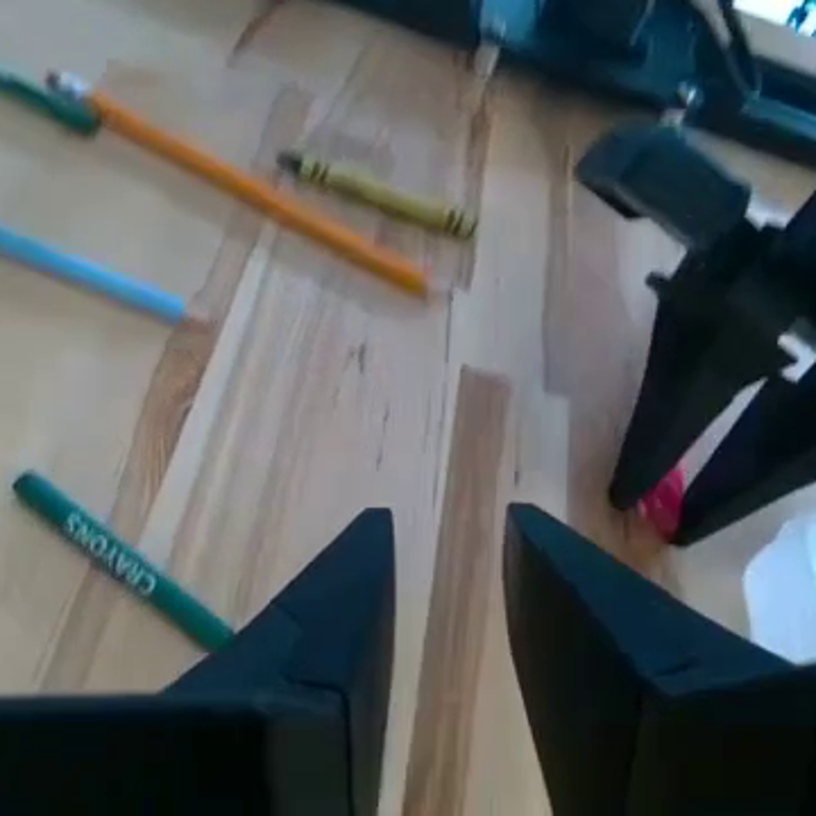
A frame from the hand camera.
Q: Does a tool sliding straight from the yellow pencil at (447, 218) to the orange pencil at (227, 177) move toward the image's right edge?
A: no
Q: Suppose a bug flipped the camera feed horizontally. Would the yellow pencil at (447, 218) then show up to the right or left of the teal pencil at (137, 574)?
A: left
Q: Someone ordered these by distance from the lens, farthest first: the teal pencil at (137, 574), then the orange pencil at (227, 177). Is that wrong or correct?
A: wrong
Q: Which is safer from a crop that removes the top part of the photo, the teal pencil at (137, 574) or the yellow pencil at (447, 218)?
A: the teal pencil
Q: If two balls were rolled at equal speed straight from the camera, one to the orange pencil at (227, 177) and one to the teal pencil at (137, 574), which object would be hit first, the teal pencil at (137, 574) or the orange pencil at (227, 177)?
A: the teal pencil
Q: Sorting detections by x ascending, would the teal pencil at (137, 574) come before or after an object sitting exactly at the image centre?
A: before
